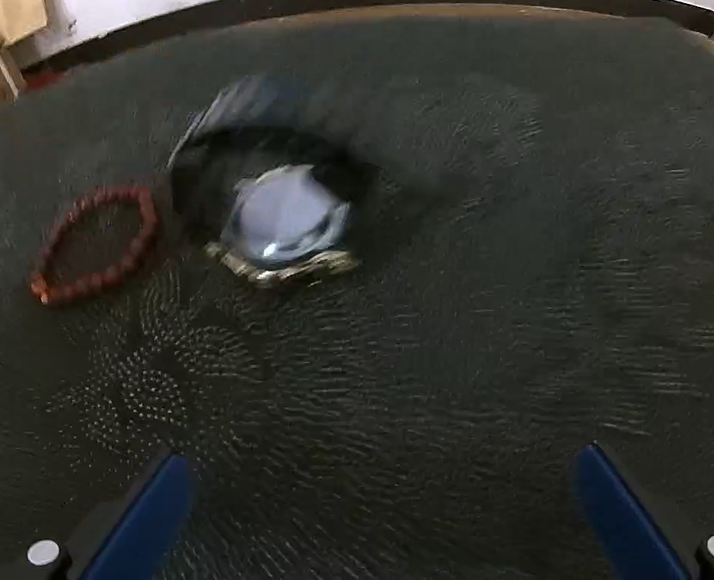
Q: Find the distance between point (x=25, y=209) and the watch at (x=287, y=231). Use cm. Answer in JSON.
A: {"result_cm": 17.4}
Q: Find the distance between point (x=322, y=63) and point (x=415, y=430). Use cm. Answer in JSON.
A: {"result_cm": 20.5}
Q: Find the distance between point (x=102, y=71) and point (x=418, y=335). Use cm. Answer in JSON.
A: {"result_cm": 31.7}
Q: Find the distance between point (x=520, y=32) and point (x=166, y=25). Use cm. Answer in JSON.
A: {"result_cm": 144.5}
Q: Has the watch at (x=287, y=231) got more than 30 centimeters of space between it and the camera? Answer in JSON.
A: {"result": false}
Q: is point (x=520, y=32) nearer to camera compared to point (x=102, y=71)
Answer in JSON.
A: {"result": true}
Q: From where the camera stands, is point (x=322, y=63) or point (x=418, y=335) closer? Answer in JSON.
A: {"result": "point (x=418, y=335)"}
